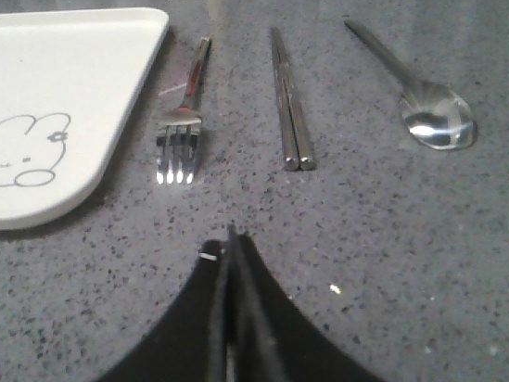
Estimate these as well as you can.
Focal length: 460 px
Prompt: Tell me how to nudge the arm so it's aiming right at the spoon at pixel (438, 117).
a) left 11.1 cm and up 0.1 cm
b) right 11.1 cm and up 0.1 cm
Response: b

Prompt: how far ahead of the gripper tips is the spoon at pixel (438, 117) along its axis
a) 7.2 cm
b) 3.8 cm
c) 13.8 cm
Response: c

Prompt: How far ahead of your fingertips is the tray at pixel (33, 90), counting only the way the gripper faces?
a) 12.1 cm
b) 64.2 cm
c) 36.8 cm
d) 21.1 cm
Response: d

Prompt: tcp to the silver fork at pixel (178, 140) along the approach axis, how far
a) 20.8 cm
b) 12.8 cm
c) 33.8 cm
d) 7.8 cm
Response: b

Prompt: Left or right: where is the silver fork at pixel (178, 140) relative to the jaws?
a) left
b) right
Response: a

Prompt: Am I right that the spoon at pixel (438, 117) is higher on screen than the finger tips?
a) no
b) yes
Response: b

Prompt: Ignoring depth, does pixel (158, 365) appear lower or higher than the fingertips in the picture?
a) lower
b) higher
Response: a

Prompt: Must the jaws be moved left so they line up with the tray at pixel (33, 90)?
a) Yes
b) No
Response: a

